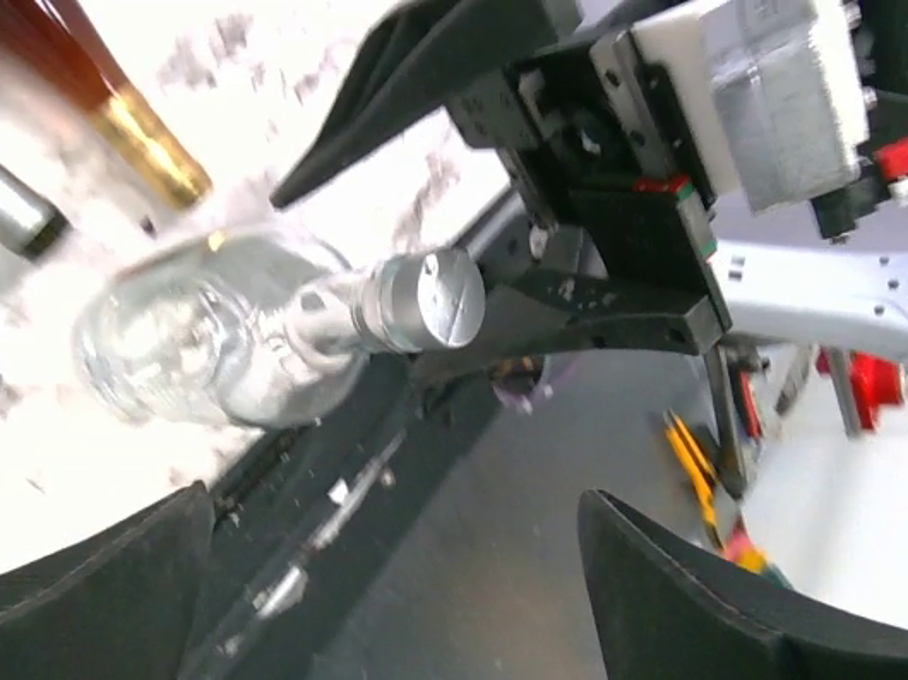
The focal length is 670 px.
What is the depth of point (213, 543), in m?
0.418
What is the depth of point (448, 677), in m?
0.561
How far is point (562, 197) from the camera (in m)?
0.271
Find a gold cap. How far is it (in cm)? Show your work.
Location: (127, 120)
Endpoints: (134, 168), (171, 134)
Span in the image = sqrt((171 - 134)^2 + (168 - 134)^2) = 50 px
Physical span: about 2.6 cm
Distance from the camera = focal length * physical span / span in the image = 670 * 2.6 / 50 = 34.8 cm
